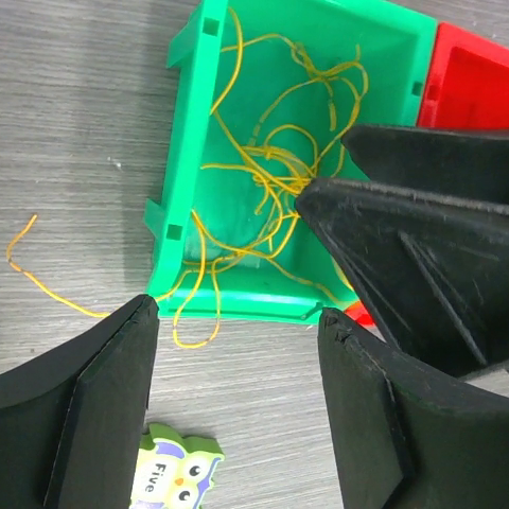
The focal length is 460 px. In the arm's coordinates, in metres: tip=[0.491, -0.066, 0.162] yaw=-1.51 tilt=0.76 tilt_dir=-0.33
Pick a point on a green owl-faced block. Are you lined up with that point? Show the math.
Green owl-faced block: pixel (177, 461)
Going straight down, the gripper lands at: (186, 269)
Gap right in the picture ≈ 0.005 m
Gap up in the picture ≈ -0.143 m
Picture right, in the arm's axes = (cos(yaw), sin(yaw)) = (cos(-1.51), sin(-1.51)) = (0.061, -0.998)
Picture up, in the arm's axes = (-sin(yaw), cos(yaw)) = (0.998, 0.061)
Move = gap right · picture right + gap up · picture up = 0.005 · (0.061, -0.998) + (-0.143) · (0.998, 0.061) = (-0.142, -0.014) m
Target = tip + move = (0.491, -0.066) + (-0.142, -0.014) = (0.349, -0.080) m
Distance to move = √((-0.142)² + (-0.014)²) = 0.143 m
Lined up (within 0.02 m)? 0.143 ≥ 0.02, so no
